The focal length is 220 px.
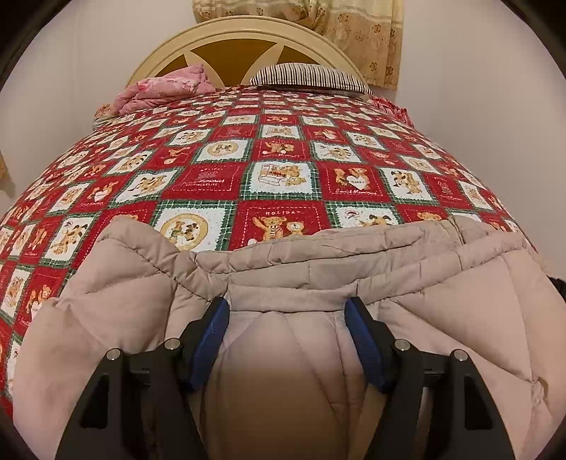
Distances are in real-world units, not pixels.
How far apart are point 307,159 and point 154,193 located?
0.664 ft

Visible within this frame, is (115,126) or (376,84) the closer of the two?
(115,126)

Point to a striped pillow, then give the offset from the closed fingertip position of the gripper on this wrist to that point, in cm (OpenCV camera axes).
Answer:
(307, 76), offset (11.2, -82.3, 67.5)

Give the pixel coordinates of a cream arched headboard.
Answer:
(240, 46)

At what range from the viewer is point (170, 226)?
0.18m

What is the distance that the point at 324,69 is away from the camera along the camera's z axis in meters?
0.81

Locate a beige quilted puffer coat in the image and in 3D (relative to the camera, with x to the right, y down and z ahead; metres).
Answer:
(318, 262), at (0.021, 0.011, 0.131)

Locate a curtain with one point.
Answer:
(353, 32)

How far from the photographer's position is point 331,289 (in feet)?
0.41

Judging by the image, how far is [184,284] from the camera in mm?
126

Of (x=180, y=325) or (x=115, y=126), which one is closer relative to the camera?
(x=180, y=325)

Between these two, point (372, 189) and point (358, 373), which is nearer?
point (358, 373)

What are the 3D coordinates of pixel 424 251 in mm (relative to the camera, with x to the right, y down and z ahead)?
(99, 5, 132)

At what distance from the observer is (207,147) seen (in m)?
0.31

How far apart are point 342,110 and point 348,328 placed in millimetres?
718

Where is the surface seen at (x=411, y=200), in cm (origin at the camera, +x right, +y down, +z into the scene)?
(15.8, -5.4, 23.5)

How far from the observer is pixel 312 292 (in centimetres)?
12.3

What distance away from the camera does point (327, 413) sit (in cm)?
7.3

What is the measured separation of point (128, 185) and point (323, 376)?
30.2 centimetres

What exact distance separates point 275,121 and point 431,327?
45.0cm

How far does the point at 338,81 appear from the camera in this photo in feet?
2.66
